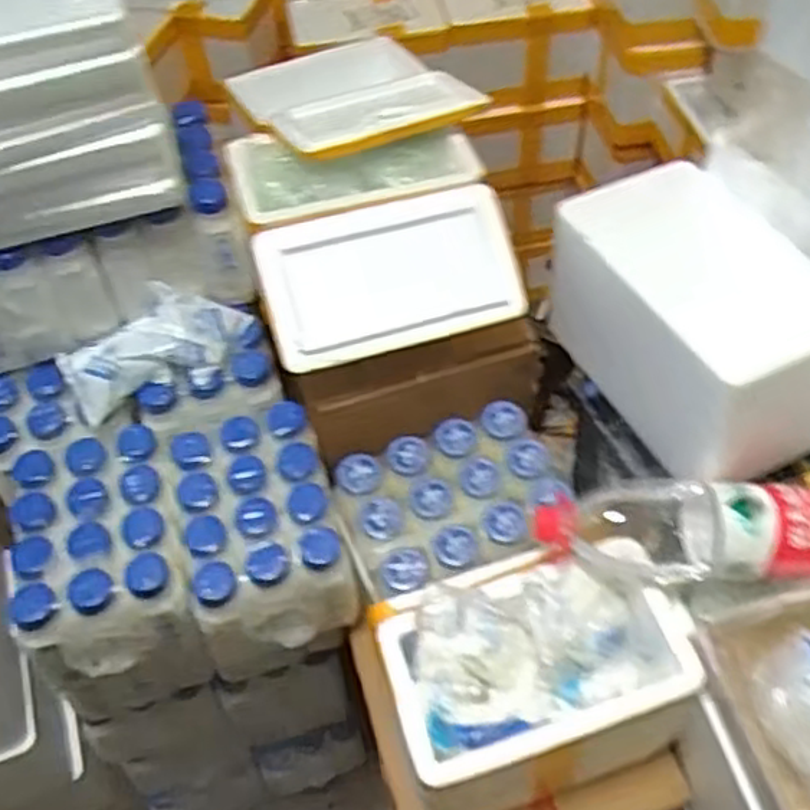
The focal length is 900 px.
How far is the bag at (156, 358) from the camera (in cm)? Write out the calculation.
Edges: (77, 407), (253, 316)
Actual size ≈ 21.2 cm
Apparent size = √((253 − 77)² + (407 − 316)²) = 198 px
Distance from the camera = focal length × actual size ÷ apparent size = 900 × 21.2 ÷ 198 = 96.4 cm
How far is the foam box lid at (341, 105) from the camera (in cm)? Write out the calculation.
Edges: (226, 83), (488, 105)
Actual size ≈ 32.1 cm
Apparent size = √((488 − 226)² + (105 − 83)²) = 263 px
Distance from the camera = focal length × actual size ÷ apparent size = 900 × 32.1 ÷ 263 = 109.8 cm
